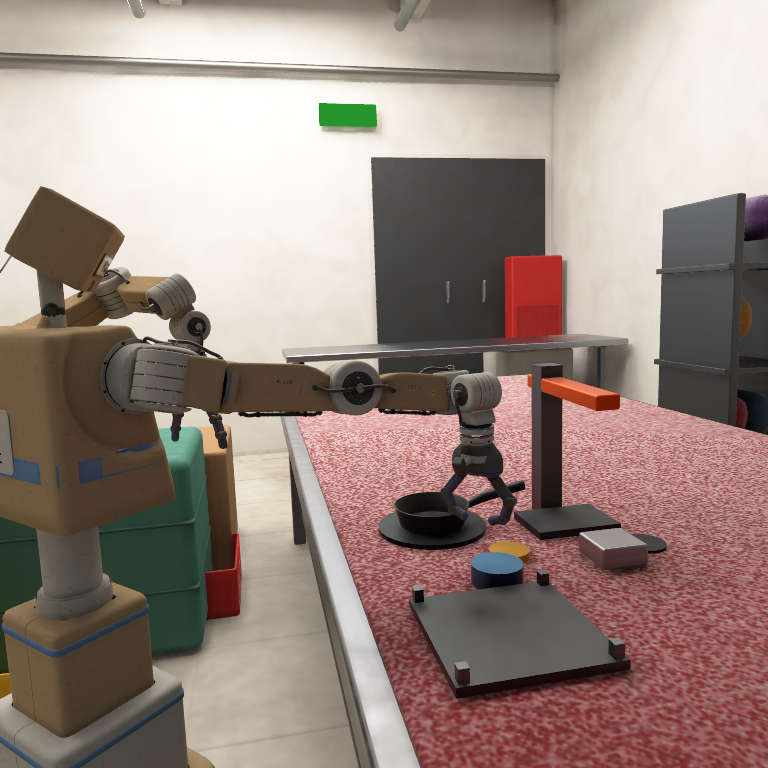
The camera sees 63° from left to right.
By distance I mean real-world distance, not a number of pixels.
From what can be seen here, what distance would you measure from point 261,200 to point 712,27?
3499mm

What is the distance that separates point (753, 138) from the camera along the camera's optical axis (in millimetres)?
3568

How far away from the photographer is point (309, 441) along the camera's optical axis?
2213 mm

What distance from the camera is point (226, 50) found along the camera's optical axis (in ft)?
17.050

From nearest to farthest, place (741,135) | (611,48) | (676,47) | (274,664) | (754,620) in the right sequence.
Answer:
(754,620) < (274,664) < (741,135) < (676,47) < (611,48)

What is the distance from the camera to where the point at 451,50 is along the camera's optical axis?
5.568m

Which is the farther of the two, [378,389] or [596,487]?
[596,487]

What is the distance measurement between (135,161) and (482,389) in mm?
5028

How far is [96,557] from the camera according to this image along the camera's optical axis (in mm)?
1121

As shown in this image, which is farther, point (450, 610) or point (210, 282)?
point (210, 282)

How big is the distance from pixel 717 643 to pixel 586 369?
15.973 ft

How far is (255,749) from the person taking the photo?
76.69 inches

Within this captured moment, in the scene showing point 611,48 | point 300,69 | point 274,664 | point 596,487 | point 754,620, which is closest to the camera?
point 754,620

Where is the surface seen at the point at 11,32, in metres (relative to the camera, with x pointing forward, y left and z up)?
(4.870, 2.898, 2.734)

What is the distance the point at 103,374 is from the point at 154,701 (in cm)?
62.5

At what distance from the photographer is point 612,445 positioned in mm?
2008

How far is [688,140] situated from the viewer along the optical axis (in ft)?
13.420

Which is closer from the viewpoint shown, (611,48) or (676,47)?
(676,47)

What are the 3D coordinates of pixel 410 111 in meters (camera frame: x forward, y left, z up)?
(5.565, -0.236, 2.422)

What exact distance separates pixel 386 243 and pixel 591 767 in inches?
207.06

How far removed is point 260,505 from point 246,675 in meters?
1.977

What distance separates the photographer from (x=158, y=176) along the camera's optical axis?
5.216 metres

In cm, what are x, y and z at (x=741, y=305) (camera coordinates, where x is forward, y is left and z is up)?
(308.9, -176.4, 38.7)
